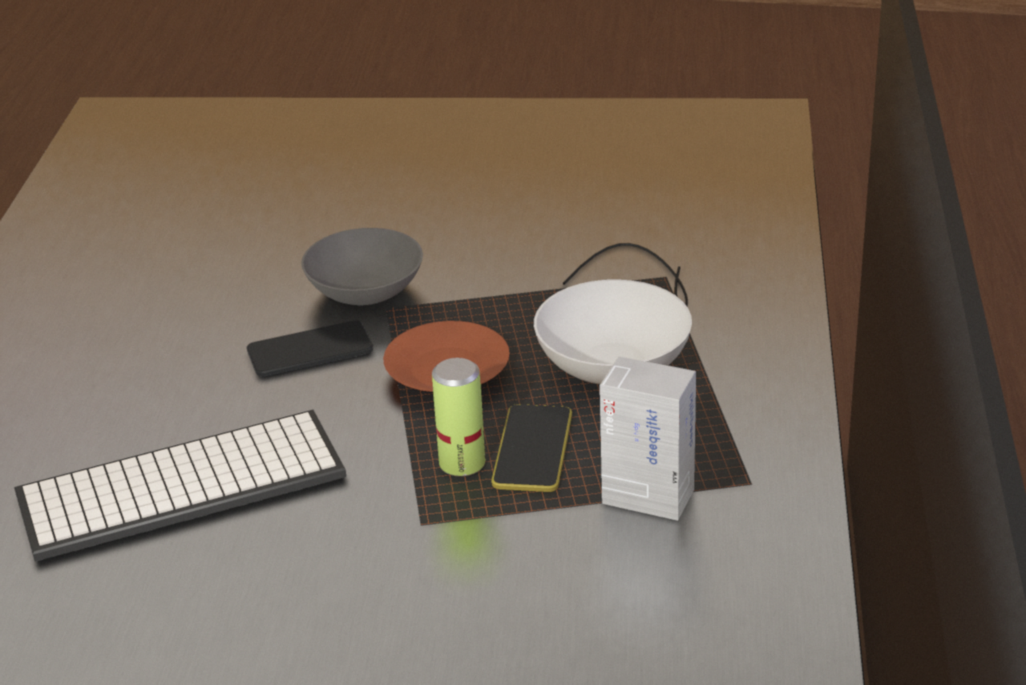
Operator: The phone located at (532, 448) is less than 3 metres from camera, true? Write 1 for yes and 0 for no.
Robot: 1
Operator: Estimate the camera's range to the bowl located at (611, 326). Use m. Just the number.
Robot: 2.32
Operator: Can you tell if point (278, 477) is closer to the camera than point (386, 232)? Write 1 for yes and 0 for no.
Robot: 1
Operator: What distance separates the keyboard located at (176, 484) from the camera in m? Just the number.
Robot: 2.08
Operator: Camera-to-box located at (648, 437) range in m? Just the number.
Robot: 1.96
Operator: If I drew a straight line from the bowl located at (611, 326) to the phone located at (532, 448), how long would it be in m? Just the number.
Robot: 0.26
Operator: how far away is point (660, 602) from the camera in this shot
Use m. Just the number.
Robot: 1.90
